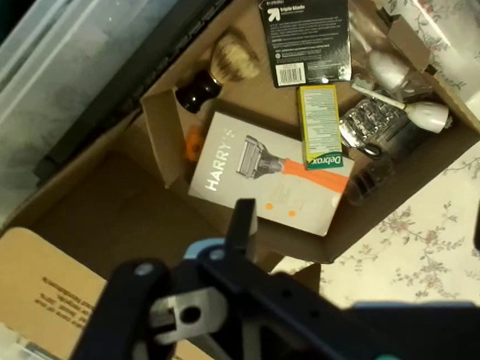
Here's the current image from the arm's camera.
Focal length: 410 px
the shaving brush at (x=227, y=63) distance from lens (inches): 18.7
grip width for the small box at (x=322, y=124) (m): 0.046
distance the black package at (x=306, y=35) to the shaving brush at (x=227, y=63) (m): 0.097
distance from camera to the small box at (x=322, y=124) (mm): 501
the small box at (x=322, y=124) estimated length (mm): 103
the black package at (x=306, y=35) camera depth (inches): 18.7
